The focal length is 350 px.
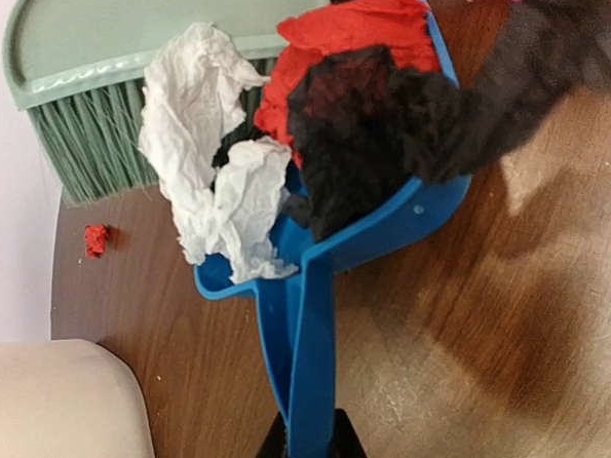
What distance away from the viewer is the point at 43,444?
177mm

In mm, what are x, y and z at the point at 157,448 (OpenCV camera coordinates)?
(-139, 202, 257)

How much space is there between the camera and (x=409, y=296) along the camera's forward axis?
0.439 feet

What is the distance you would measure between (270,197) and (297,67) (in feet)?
0.13

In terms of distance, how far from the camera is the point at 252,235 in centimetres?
10.6

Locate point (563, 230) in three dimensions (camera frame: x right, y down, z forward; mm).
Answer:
(91, -1, 99)

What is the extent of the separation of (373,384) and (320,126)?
117mm

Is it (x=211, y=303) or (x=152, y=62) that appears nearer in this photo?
(x=152, y=62)

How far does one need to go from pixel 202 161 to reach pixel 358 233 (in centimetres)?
6.1

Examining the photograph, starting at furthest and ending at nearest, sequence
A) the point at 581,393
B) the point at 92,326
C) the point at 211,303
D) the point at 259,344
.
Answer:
1. the point at 92,326
2. the point at 211,303
3. the point at 259,344
4. the point at 581,393

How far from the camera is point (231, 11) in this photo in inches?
4.08

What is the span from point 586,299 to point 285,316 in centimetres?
10.4

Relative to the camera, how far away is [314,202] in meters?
0.08

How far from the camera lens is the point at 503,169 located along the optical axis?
114mm

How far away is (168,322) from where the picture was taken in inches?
9.44

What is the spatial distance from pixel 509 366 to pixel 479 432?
0.03 metres

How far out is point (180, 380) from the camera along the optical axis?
0.753 feet

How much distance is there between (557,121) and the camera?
101 mm

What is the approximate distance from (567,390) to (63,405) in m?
0.33

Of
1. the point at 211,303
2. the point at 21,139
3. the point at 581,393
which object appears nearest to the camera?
the point at 581,393

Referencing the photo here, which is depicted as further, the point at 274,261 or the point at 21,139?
the point at 21,139

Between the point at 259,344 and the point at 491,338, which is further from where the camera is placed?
the point at 259,344

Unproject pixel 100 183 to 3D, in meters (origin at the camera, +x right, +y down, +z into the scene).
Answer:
(-0.094, -0.022, 0.139)
